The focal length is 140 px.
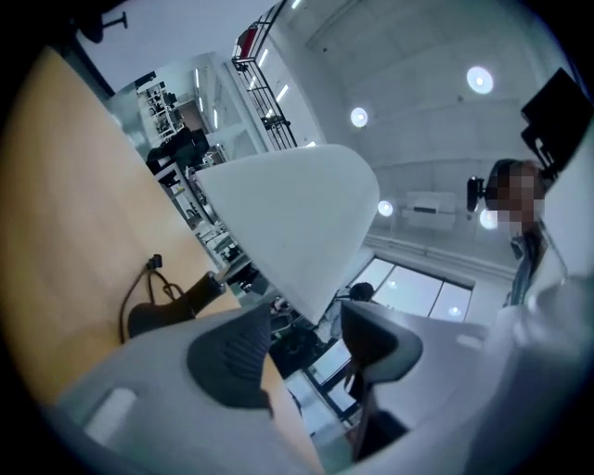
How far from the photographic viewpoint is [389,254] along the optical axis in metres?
4.030

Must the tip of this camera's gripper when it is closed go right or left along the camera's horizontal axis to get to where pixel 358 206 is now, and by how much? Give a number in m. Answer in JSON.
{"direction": "right", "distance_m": 0.047}

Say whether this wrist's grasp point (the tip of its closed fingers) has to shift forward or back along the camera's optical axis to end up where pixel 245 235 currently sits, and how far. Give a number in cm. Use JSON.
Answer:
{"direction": "back", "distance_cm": 2.1}

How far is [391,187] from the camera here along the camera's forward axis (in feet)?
13.278

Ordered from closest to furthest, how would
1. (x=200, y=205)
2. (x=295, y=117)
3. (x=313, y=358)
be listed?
(x=313, y=358) < (x=200, y=205) < (x=295, y=117)

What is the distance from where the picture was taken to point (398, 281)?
11.341ft

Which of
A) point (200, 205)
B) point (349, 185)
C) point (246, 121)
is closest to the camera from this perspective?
point (349, 185)

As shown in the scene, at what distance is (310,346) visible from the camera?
0.907 metres

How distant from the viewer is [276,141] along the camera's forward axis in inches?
136.94

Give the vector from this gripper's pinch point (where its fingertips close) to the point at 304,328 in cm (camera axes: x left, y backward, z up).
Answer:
(-1.1, -90.3, -70.1)

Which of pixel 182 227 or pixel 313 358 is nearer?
pixel 182 227

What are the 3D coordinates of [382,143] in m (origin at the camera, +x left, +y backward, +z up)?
(-2.418, -3.411, 2.807)

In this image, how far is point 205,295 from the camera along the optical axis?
0.426 ft

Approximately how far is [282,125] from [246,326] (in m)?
4.726

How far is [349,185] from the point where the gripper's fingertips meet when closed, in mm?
110

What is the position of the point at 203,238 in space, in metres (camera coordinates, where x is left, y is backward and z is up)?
(2.567, -3.193, -0.069)

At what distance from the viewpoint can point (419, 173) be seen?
3126 millimetres

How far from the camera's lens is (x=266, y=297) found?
13.959 ft

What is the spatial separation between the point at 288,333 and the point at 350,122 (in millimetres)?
5419

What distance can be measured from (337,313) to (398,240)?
3.854 meters

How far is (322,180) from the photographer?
11.6cm

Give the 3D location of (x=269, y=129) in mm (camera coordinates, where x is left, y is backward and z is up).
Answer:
(892, -3199, 2906)

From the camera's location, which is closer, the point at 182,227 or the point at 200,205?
the point at 182,227

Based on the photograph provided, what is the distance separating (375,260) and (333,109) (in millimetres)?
5219

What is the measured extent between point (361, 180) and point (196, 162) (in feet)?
6.230

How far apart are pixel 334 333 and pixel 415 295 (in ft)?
10.931
